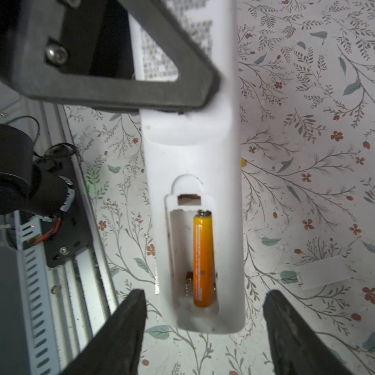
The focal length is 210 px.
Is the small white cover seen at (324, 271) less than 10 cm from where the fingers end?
no
